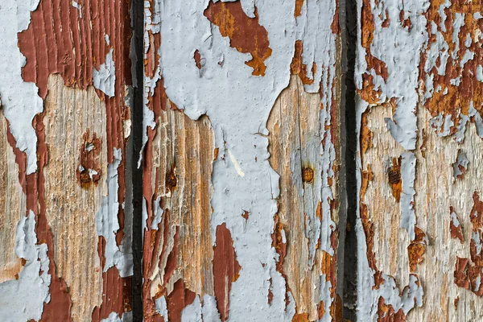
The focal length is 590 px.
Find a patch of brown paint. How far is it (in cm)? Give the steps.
Position in the image: (88, 160)
Endpoints: (86, 187), (88, 130)
Size in the image = sqrt((88 - 86)**2 + (187 - 130)**2) = 57 px
Real size ~ 3.2 cm
Distance from the camera = focal length * real size / size in the image = 590 * 3.2 / 57 = 33.1 cm
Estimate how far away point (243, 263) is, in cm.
32.7
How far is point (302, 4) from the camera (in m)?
0.329
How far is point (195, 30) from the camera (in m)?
0.330
